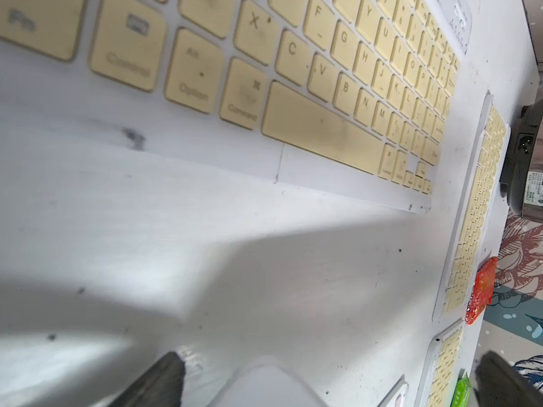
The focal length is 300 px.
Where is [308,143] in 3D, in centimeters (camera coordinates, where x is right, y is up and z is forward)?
(1.6, 2.3, 12.4)

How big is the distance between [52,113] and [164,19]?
0.03 metres

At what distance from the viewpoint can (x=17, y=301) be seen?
0.08 metres

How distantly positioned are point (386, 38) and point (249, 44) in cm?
8.5

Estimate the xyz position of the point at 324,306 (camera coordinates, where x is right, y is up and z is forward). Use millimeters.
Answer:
(30, -52, 162)

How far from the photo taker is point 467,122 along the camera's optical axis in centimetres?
25.8

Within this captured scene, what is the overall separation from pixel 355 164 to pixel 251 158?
0.06 metres

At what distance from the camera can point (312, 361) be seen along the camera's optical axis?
16.6cm

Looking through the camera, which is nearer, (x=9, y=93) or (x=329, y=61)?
(x=9, y=93)

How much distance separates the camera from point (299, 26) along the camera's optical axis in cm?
11.0

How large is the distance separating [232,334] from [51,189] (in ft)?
0.25

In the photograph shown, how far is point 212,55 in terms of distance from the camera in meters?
0.09

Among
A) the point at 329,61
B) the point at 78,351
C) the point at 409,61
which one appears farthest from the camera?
the point at 409,61

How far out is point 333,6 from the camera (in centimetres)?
11.8

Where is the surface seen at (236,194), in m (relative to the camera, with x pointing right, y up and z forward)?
(-0.011, 0.003, 0.109)

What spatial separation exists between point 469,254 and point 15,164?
16.51 inches

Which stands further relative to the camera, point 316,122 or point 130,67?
point 316,122

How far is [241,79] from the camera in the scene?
0.321 ft

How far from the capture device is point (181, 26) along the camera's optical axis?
8.6 centimetres

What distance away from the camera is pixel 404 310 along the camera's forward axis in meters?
0.24

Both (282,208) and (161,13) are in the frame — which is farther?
(282,208)

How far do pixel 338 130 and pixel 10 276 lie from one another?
0.11 m

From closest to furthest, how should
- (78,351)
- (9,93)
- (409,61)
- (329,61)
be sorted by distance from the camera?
(9,93) → (78,351) → (329,61) → (409,61)
